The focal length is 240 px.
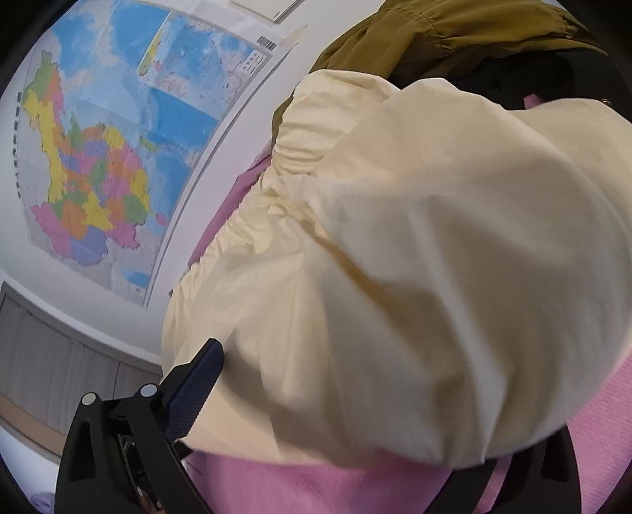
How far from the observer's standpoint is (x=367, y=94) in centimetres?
12.1

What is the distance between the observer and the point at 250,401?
0.11 metres

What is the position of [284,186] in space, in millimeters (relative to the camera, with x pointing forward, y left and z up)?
(172, 25, 66)

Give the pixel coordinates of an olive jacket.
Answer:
(454, 36)

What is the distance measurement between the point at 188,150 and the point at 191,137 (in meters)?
0.03

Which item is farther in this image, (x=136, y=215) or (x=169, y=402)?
(x=136, y=215)

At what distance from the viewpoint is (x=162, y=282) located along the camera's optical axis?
2.060 feet

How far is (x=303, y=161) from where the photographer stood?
15.9cm

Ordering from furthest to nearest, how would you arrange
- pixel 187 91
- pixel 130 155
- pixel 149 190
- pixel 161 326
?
pixel 161 326, pixel 149 190, pixel 130 155, pixel 187 91

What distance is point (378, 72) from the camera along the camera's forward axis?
0.399 ft

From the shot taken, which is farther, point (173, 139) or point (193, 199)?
point (193, 199)

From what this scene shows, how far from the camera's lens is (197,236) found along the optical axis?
1.635ft

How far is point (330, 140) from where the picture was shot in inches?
5.56

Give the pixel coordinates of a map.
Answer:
[118, 157]

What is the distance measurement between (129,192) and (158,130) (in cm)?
16.7

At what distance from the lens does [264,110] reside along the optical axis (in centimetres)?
30.8

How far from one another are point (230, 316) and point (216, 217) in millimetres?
371

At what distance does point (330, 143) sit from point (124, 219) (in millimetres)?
550

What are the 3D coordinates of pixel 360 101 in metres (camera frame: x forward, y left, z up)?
(0.124, -0.027, 0.110)
